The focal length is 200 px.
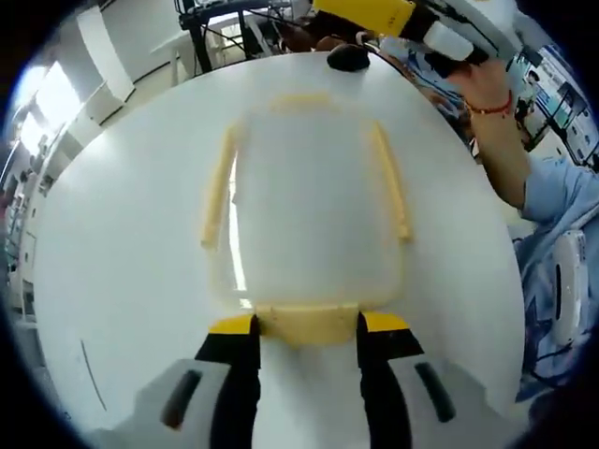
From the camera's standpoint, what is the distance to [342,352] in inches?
4.32

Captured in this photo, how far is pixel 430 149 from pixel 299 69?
0.227 meters

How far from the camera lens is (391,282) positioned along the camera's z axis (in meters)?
0.126

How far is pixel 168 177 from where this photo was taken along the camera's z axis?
0.168 m

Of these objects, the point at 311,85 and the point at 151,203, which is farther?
the point at 311,85

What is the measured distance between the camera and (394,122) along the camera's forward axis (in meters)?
0.187

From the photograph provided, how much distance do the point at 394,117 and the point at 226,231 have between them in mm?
216

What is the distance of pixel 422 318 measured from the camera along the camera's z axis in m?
0.114

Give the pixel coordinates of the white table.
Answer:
(122, 243)

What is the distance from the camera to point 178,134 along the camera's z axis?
19.4 cm

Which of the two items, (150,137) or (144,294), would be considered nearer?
(144,294)

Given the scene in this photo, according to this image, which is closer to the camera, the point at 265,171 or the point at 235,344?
the point at 235,344

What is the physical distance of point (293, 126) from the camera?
0.602 feet

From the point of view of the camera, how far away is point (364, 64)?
9.35 inches

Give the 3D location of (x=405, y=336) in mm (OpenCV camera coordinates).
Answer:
(47, 53, 73)

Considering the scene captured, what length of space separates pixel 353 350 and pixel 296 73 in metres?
0.337

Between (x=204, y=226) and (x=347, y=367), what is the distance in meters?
0.150

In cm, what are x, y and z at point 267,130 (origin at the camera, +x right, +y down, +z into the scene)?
(-3.8, -9.4, 18.3)
